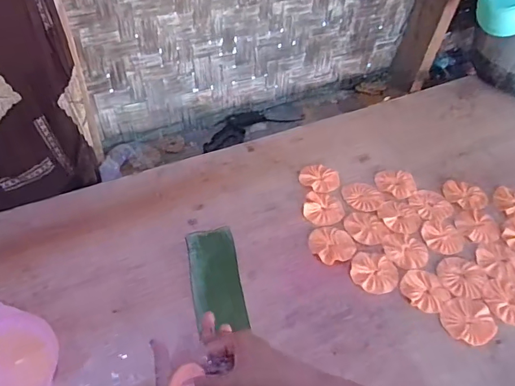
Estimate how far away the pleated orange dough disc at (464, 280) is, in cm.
70.4
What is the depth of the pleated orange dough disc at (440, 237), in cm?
75.9
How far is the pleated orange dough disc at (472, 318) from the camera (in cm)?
65.1
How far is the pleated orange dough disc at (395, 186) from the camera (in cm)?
84.2
